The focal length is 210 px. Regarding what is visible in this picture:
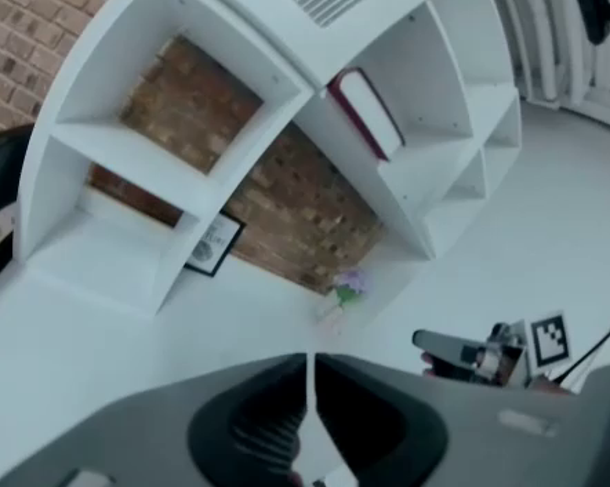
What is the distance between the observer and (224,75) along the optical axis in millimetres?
425

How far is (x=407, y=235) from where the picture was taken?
701 mm

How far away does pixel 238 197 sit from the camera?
2.024ft

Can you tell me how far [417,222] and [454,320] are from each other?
1.358 ft

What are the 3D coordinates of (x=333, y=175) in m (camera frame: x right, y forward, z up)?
(0.099, 0.709, 0.238)

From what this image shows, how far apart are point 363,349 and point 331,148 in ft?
2.401

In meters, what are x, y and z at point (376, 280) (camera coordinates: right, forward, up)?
(0.300, 0.842, -0.156)

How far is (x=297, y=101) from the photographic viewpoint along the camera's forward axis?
268 mm

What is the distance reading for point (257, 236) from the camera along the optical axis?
2.349 ft

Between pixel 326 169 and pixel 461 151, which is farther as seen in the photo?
pixel 326 169

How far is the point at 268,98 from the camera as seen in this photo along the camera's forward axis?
394 millimetres

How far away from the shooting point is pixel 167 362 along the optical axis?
0.985 ft

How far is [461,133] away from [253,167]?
0.626m

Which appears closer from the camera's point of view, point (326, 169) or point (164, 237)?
point (164, 237)

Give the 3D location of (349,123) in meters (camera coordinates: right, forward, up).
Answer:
(0.074, 0.318, 0.201)

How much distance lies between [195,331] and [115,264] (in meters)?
0.233

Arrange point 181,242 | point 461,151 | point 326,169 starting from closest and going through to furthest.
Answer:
point 181,242, point 461,151, point 326,169

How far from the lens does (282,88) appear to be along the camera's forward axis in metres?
0.298

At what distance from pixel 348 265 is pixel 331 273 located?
0.095 m

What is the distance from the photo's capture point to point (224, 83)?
43.6 centimetres

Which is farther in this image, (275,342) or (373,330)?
(373,330)

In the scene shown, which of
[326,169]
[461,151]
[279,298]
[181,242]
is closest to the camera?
[181,242]

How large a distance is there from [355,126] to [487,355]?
36.9 cm
